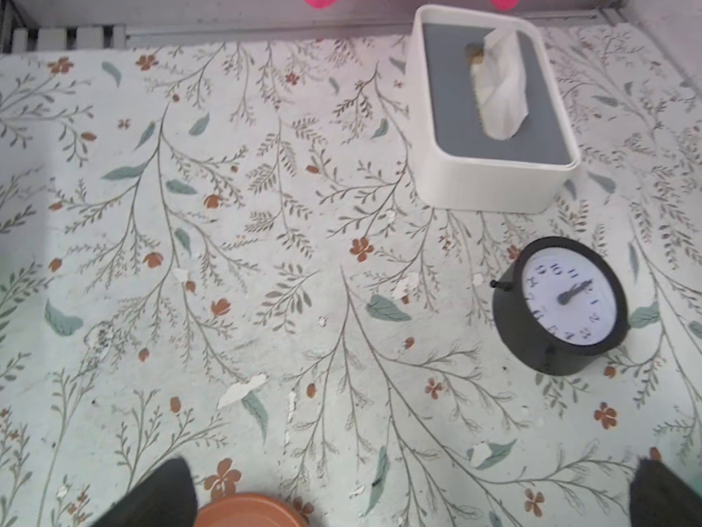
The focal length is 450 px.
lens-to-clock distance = 323 mm
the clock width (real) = 96 mm
